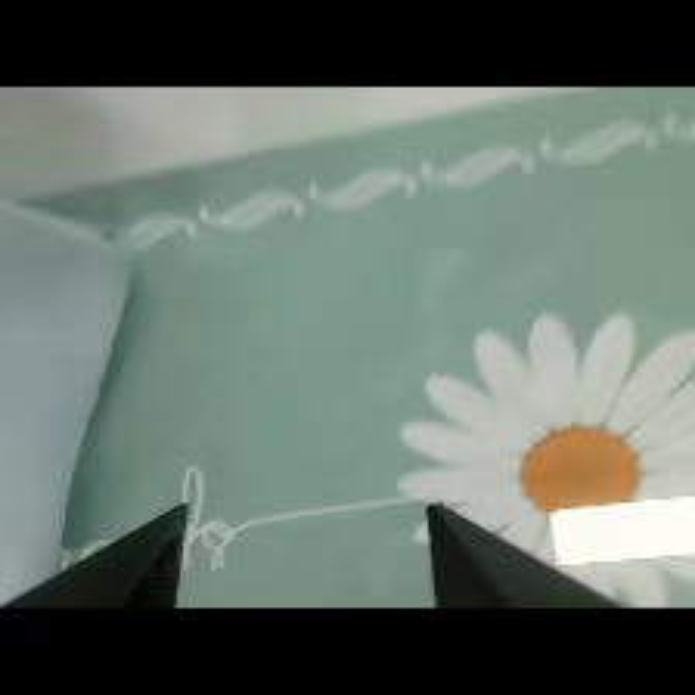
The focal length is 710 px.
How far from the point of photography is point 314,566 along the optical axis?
27.2cm

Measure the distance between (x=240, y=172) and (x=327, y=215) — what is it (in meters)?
0.03

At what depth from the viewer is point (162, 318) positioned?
0.813 ft

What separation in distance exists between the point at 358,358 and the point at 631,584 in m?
0.13

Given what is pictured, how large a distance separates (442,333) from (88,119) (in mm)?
135

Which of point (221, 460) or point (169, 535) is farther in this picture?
point (221, 460)

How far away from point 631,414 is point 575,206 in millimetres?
73

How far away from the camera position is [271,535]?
269mm

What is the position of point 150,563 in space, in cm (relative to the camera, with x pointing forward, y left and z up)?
(15.8, 3.4, -3.9)

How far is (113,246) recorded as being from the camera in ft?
0.79

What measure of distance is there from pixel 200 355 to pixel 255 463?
4.5 centimetres

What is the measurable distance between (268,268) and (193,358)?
0.04 meters

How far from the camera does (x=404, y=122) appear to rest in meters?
0.22

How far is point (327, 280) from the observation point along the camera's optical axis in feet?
0.78

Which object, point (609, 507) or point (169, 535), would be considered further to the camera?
point (609, 507)

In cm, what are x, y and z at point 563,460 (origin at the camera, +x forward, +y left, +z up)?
(24.9, -9.1, -2.6)

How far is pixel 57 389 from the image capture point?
259mm

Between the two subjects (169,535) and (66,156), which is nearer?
(169,535)

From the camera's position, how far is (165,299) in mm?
246

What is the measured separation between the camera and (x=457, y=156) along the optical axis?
0.23 m

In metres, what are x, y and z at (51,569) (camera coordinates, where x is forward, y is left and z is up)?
(0.287, 0.101, -0.073)
